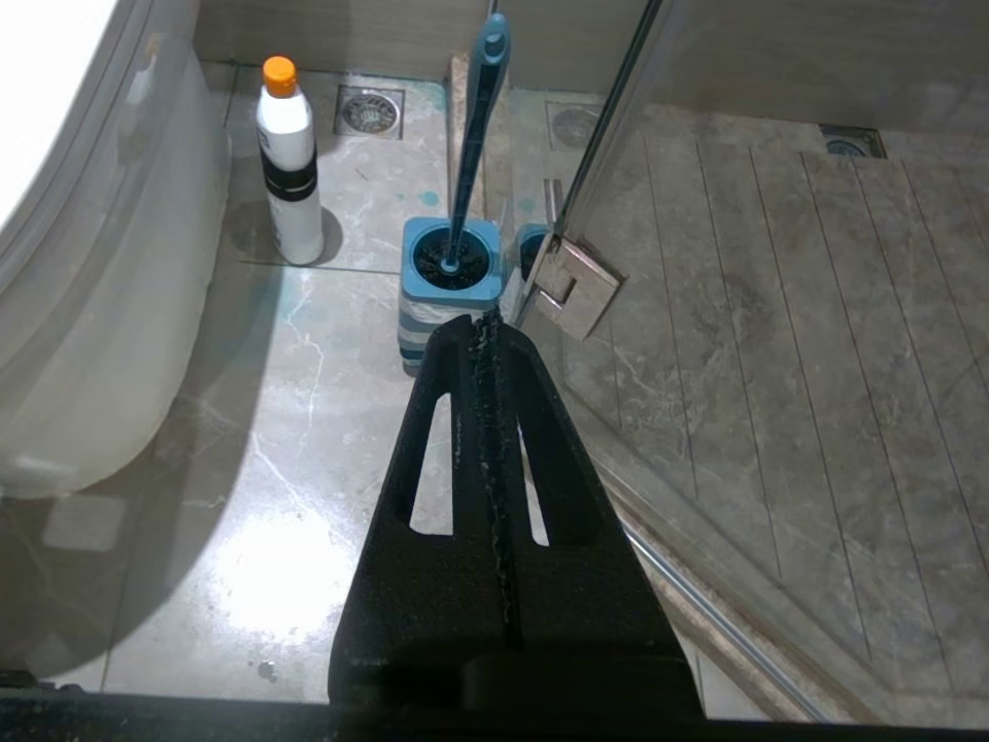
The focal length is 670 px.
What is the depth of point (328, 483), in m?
0.672
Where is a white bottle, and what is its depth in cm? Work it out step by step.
Pixel: (291, 165)
Endpoints: (262, 163), (316, 157)
Apparent size = √((316 - 262)² + (163 - 157)²) = 54 px
Actual size ≈ 5.3 cm
Depth = focal length · actual size / apparent size = 670 · 5.3 / 54 = 65.8 cm
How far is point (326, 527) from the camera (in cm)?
65.3
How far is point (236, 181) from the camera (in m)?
0.822
